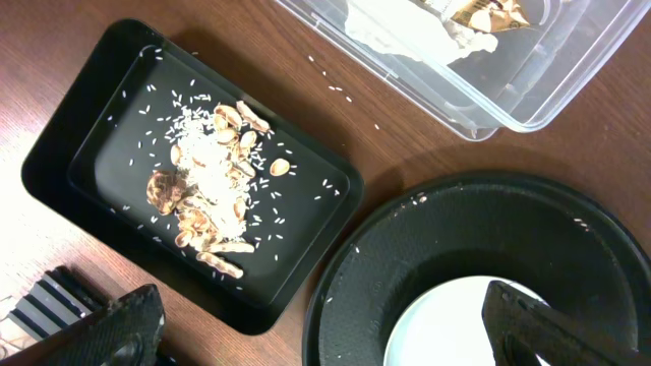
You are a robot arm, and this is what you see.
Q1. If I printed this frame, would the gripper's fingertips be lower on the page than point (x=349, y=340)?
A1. No

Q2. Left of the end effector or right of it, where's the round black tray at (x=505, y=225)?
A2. Right

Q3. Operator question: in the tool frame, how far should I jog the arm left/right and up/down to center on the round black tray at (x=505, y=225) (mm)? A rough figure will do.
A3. Right 182 mm / down 113 mm

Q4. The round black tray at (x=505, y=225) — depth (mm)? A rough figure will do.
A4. 335 mm

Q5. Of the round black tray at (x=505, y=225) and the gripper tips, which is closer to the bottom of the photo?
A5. The gripper tips

